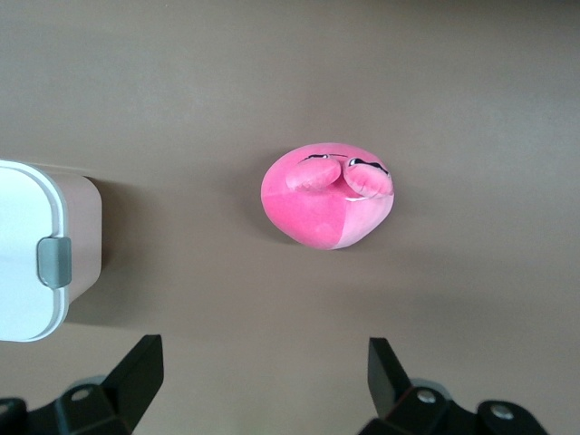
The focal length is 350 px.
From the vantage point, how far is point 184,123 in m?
0.549

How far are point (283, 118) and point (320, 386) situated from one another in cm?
46.8

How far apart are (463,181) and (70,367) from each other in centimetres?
75.5

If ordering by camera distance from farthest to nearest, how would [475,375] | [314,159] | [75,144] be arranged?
[475,375] → [75,144] → [314,159]

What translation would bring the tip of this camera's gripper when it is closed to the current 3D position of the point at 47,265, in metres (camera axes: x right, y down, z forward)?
(-0.295, -0.001, 0.270)

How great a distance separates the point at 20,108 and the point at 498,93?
747 millimetres

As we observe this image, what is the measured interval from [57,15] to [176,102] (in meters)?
0.215

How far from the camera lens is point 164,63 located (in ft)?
1.751

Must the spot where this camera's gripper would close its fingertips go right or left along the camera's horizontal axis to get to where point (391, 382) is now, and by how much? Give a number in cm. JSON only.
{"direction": "right", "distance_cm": 4.4}

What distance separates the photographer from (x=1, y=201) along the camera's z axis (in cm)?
42.7

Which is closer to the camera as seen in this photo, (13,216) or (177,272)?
(13,216)

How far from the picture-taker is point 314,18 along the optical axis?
20.41 inches

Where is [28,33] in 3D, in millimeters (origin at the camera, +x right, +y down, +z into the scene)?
(-401, -282, 530)

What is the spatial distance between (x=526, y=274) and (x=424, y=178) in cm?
23.9

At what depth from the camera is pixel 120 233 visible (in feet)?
1.911

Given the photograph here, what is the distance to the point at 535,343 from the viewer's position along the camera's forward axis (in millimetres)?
601

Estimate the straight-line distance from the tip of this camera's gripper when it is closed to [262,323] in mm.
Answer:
460

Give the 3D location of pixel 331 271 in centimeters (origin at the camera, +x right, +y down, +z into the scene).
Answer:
(6.5, 8.8, 58.7)

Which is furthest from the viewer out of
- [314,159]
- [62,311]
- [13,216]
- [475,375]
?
[475,375]

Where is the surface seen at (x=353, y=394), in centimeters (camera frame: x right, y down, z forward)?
(11.1, 31.6, 62.6)

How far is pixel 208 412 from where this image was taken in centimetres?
64.0

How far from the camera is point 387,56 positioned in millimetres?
526

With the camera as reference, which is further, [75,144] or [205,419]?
[205,419]

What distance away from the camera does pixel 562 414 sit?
623mm

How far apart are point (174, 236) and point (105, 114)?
0.219m

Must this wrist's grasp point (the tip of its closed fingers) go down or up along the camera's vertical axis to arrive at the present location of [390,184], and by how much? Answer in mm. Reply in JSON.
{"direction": "up", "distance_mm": 97}

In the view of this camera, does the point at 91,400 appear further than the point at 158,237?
No
